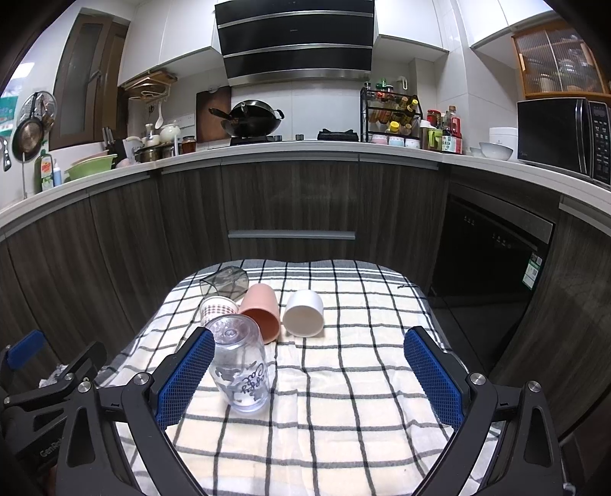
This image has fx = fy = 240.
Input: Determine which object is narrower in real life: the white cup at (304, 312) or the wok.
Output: white cup
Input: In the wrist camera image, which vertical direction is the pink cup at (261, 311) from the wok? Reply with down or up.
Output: down
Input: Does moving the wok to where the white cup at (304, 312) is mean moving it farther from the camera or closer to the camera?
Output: closer
